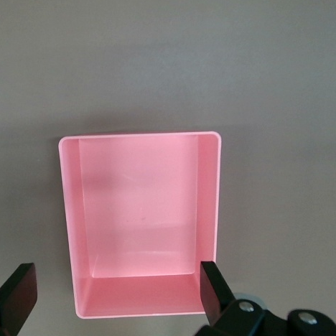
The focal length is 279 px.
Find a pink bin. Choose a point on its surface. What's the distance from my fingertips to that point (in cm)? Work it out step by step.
Where the fingertips would meet: pixel (118, 266), depth ~ 16.4 cm
Pink bin: pixel (69, 230), depth ~ 44.6 cm
Forward = object depth - fingertip depth = 44.6 - 16.4 = 28.2 cm
Right of the fingertips ~ -9.7 cm
Down from the fingertips ~ 4.4 cm
Total distance = sqrt(forward**2 + right**2 + down**2) = sqrt(28.2**2 + (-9.7)**2 + 4.4**2) = 30.1 cm
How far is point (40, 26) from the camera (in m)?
0.460
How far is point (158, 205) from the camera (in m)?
0.540
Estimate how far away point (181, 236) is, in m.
0.557
